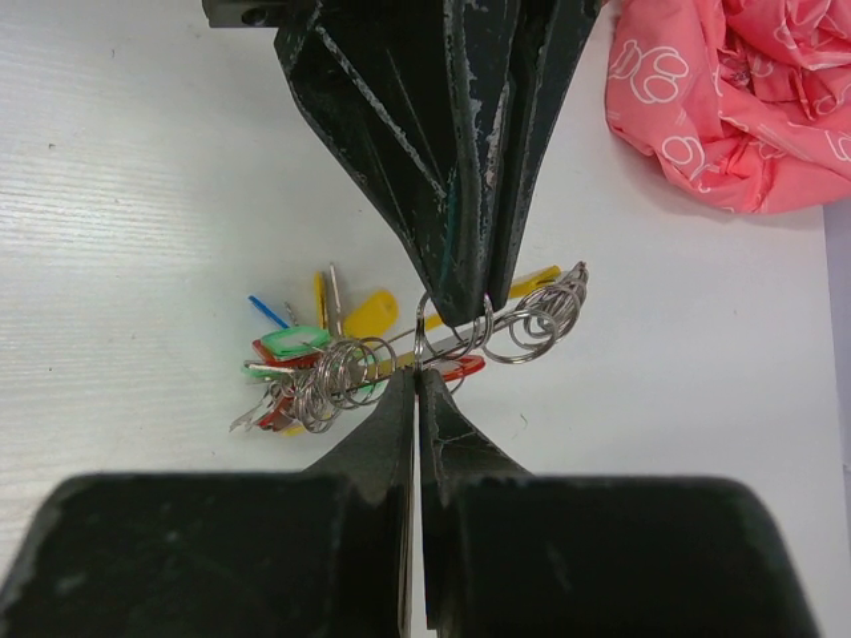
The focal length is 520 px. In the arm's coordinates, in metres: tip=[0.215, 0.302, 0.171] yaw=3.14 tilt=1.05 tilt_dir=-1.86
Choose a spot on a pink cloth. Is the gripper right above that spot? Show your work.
Pink cloth: at (731, 89)
Spot straight below the gripper: (295, 374)
Offset right in the image ≈ 0.342 m
Offset up in the image ≈ 0.230 m
Image right, in the arm's axes = (cos(yaw), sin(yaw)) = (cos(3.14), sin(3.14)) = (-1.000, 0.002)
Image up, in the arm's axes = (-sin(yaw), cos(yaw)) = (-0.002, -1.000)
Move = offset right × image right + offset up × image up = 0.342 × (-1.000, 0.002) + 0.230 × (-0.002, -1.000) = (-0.342, -0.229) m
Goal = tip + move = (0.215, 0.302) + (-0.342, -0.229) = (-0.127, 0.073) m
Length of the move = √((-0.342)² + (-0.229)²) = 0.412 m
Lined up (within 0.02 m)? 0.412 ≥ 0.02, so no
